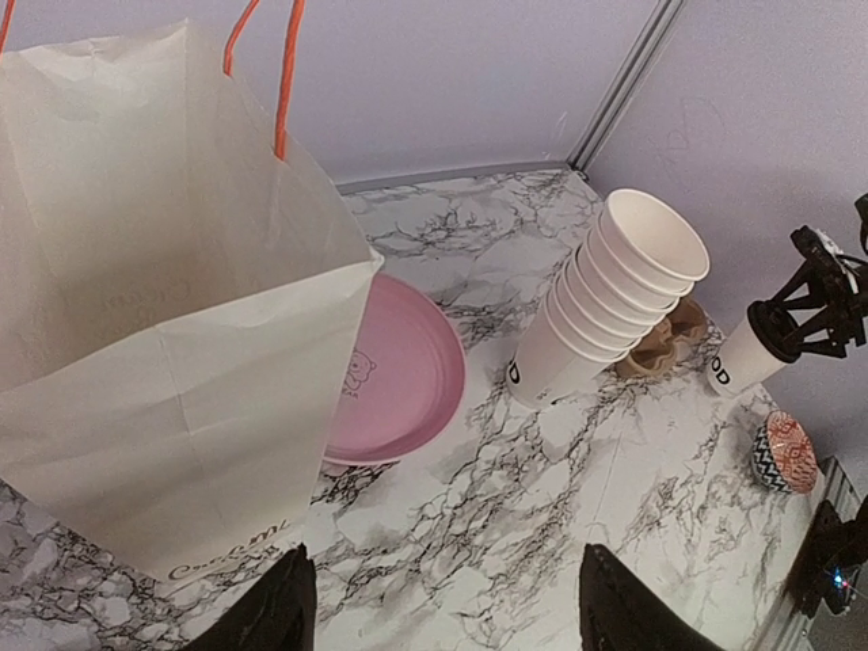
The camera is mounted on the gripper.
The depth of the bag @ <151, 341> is 0.084 meters.
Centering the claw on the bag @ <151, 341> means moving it 0.063 meters left and 0.051 meters up.
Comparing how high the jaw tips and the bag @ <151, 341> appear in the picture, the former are lower.
